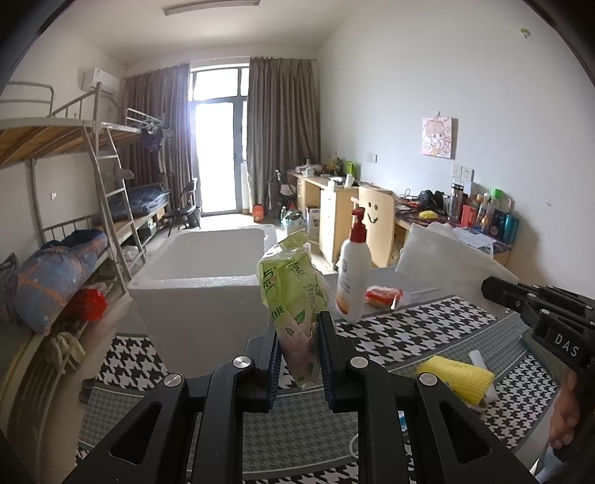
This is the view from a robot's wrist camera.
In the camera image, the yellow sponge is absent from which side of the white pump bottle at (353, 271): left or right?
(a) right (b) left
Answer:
b
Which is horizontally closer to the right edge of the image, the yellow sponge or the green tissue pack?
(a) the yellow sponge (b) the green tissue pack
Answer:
a
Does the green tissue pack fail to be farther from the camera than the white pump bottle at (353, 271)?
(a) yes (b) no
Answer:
a
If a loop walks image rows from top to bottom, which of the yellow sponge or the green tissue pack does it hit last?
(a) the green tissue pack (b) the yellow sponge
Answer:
b
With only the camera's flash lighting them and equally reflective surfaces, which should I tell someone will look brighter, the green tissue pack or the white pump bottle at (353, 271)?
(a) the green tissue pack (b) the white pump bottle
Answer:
a
